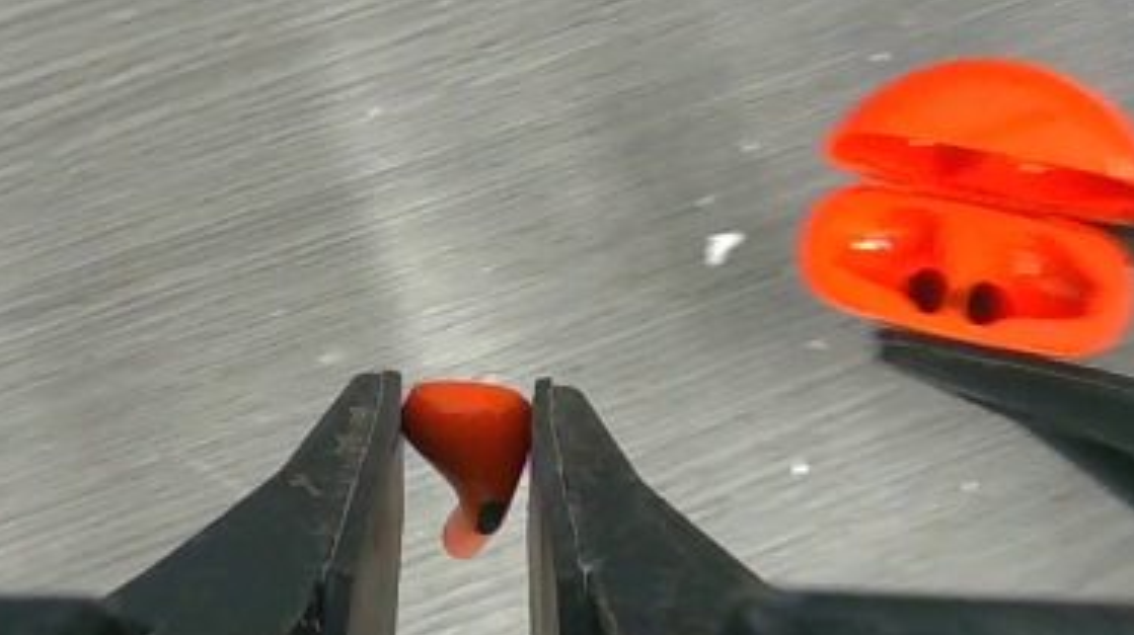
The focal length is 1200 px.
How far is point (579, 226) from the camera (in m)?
0.31
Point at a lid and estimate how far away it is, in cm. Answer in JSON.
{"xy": [1007, 132], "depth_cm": 16.8}
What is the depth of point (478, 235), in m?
0.30
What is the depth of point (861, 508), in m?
0.32
